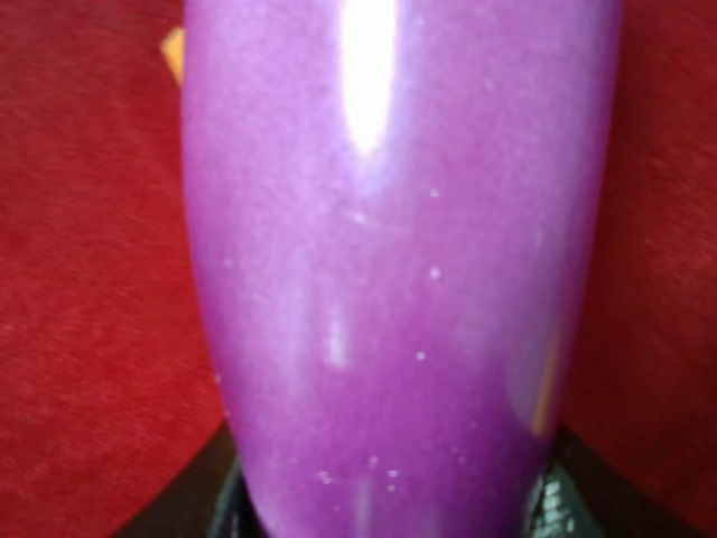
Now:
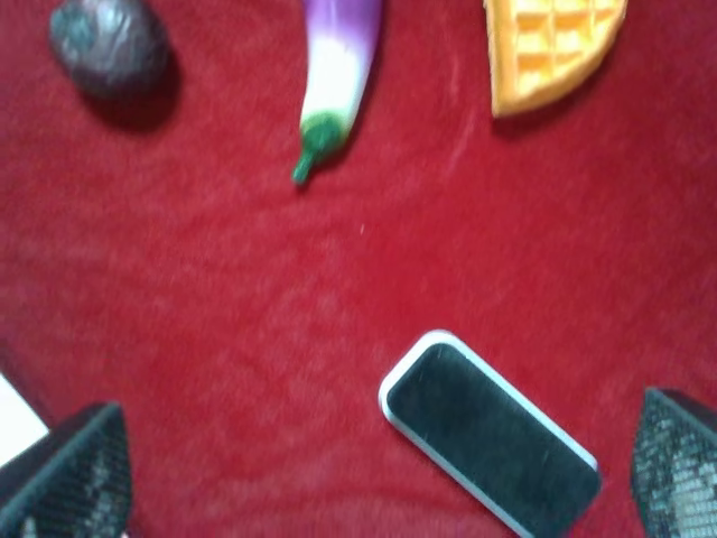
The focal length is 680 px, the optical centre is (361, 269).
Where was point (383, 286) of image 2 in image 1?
out of view
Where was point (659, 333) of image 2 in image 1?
out of view
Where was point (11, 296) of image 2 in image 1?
out of view
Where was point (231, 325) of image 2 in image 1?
out of view
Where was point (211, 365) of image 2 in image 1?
out of view
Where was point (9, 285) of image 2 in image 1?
out of view
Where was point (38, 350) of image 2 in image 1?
out of view
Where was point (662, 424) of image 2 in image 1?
out of view
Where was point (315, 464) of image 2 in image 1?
out of view
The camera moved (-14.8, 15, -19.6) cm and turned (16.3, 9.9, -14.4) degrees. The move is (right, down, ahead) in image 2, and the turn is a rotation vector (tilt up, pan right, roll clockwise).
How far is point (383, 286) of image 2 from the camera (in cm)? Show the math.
Same point in image 1: out of view, so can't triangulate
Depth by eye ≈ 40.5 cm
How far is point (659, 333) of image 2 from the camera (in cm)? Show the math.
Same point in image 1: out of view, so can't triangulate
Depth by eye ≈ 41.4 cm
